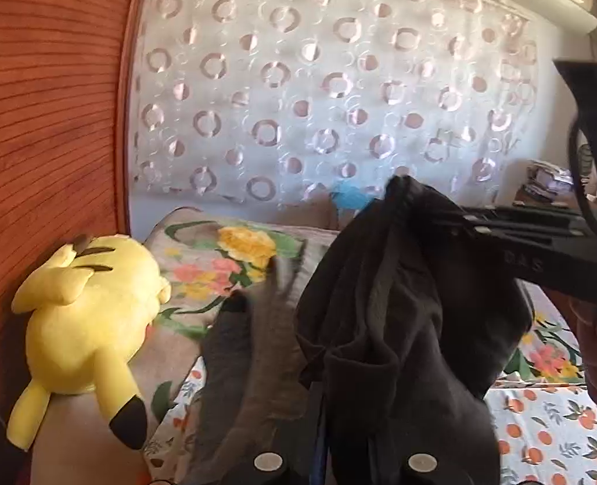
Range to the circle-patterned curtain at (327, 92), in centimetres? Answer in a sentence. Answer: The estimated depth of the circle-patterned curtain at (327, 92) from the camera is 173.5 cm.
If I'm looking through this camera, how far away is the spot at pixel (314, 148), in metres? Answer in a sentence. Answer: The spot at pixel (314, 148) has a depth from the camera of 1.856 m.
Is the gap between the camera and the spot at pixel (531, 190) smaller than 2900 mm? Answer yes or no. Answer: Yes.
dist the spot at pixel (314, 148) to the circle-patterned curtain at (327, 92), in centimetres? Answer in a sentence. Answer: From the spot at pixel (314, 148) to the circle-patterned curtain at (327, 92) it is 31.0 cm.
